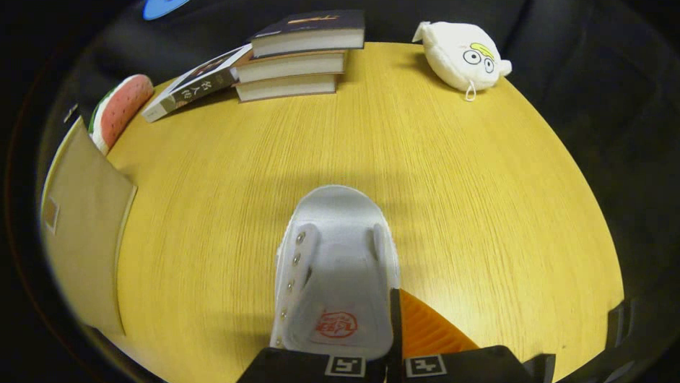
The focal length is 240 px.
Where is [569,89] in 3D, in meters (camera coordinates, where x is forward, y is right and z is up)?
(0.444, 0.751, 0.432)

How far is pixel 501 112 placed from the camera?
30.0 centimetres

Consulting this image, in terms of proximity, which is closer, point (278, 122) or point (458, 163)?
point (458, 163)

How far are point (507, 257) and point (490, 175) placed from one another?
113 mm

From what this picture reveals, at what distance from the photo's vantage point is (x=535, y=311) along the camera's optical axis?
0.445 ft

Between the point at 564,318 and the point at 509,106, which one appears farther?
the point at 509,106

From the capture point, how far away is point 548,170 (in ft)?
0.746

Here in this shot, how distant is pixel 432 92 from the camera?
1.110ft

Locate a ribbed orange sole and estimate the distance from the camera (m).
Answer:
(431, 332), 0.082 m

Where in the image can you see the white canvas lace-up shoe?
(333, 256)

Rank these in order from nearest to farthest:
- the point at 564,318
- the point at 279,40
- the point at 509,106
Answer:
the point at 564,318 < the point at 279,40 < the point at 509,106

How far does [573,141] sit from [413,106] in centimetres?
66.9

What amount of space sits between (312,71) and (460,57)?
0.235 metres

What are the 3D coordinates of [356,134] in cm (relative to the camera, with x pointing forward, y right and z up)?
(28.7, 1.8, 8.2)

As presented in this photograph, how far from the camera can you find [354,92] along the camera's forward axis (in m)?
0.345

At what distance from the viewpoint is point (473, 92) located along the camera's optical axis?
1.075ft

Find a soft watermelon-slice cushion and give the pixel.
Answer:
(121,108)

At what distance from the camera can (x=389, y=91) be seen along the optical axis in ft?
1.127

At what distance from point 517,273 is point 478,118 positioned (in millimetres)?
256

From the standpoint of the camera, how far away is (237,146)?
29.3cm

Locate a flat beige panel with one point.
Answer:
(81,220)
